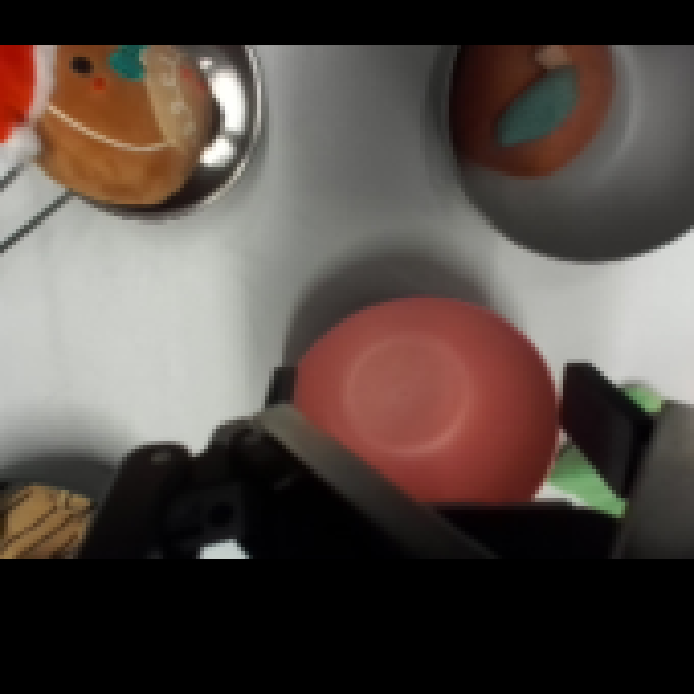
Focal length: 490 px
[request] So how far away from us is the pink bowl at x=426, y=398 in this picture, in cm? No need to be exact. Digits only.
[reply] 36
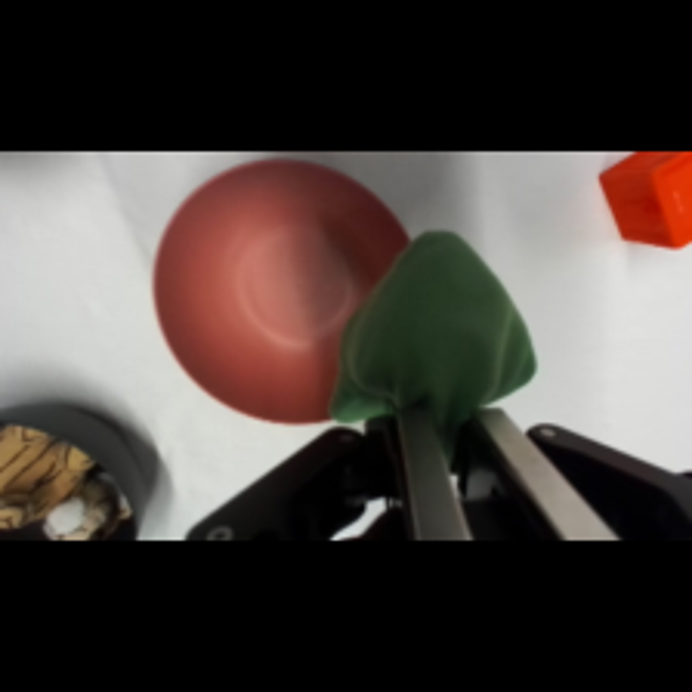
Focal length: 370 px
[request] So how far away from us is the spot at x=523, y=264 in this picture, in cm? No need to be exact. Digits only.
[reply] 29
